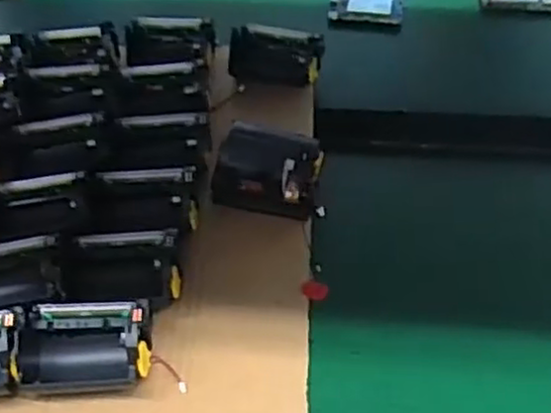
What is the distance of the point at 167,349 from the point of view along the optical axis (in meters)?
0.415

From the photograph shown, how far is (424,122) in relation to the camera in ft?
1.724

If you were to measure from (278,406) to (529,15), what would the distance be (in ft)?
1.543

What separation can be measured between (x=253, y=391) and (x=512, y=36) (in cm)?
44.2

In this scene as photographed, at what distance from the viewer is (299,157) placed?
479mm

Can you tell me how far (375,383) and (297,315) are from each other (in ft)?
0.205

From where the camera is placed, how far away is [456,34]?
68.2cm

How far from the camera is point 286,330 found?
1.426 ft

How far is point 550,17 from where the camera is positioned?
0.691 m

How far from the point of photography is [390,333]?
1.443 feet

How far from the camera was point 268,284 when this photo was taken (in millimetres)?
456

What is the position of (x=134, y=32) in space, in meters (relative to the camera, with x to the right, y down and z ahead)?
(-0.114, -0.139, 0.580)

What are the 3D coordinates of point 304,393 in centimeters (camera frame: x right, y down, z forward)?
(1.6, 10.6, 40.1)

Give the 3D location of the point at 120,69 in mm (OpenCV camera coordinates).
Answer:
(-120, -104, 551)

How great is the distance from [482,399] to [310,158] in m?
0.182

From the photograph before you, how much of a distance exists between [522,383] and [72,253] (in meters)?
0.271

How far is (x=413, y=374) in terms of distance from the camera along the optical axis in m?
0.421
